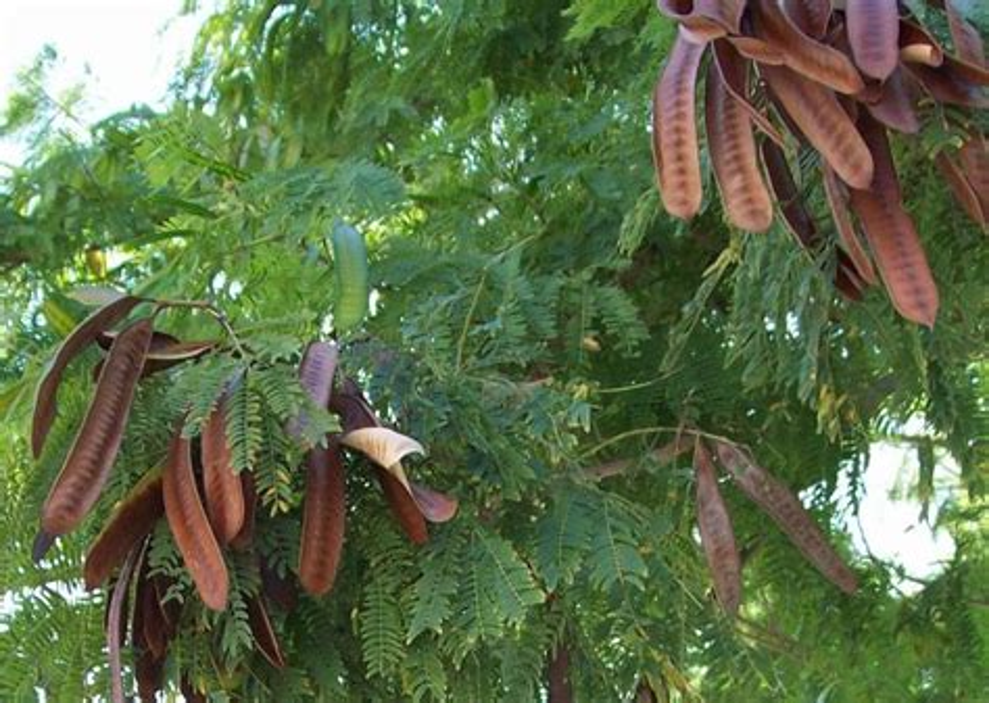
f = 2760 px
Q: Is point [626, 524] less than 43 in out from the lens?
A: No
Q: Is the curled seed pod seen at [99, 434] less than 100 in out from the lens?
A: Yes
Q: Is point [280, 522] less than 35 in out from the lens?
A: No
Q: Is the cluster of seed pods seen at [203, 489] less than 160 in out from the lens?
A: Yes
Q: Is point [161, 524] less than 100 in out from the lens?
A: Yes
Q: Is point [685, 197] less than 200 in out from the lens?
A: Yes
